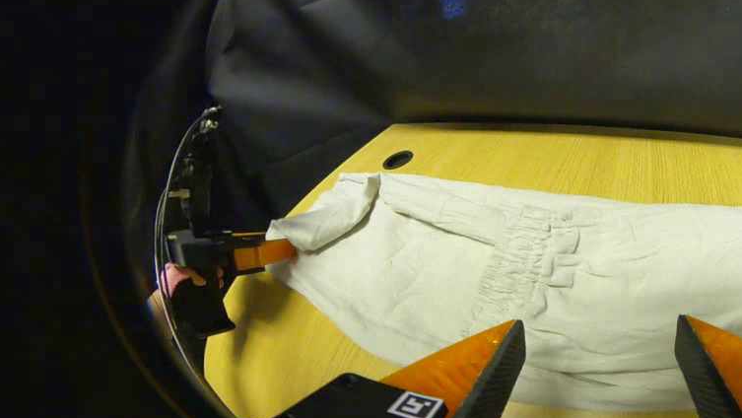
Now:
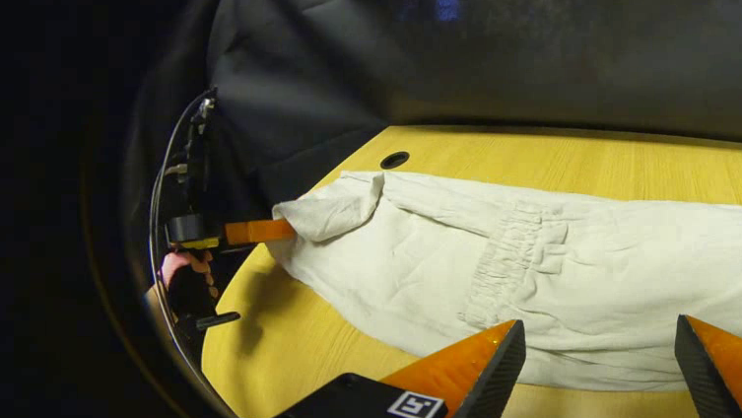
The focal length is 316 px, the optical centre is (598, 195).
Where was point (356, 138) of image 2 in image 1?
[357, 137]
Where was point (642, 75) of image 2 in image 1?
[658, 70]
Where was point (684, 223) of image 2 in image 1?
[706, 229]
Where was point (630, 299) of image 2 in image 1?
[649, 313]
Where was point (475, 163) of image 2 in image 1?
[480, 163]
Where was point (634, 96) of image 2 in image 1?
[649, 92]
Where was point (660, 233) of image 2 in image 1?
[681, 240]
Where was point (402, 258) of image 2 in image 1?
[402, 267]
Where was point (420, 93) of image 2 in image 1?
[422, 90]
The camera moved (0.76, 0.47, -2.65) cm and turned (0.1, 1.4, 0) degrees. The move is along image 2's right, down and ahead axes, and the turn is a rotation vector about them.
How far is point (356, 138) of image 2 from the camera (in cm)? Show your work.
Same point in image 1: (357, 137)
Lens distortion: too large to triangulate
Depth by eye ≈ 50.1 cm
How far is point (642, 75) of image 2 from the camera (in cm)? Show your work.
Same point in image 1: (658, 70)
Lens distortion: too large to triangulate
Depth by eye ≈ 41.0 cm
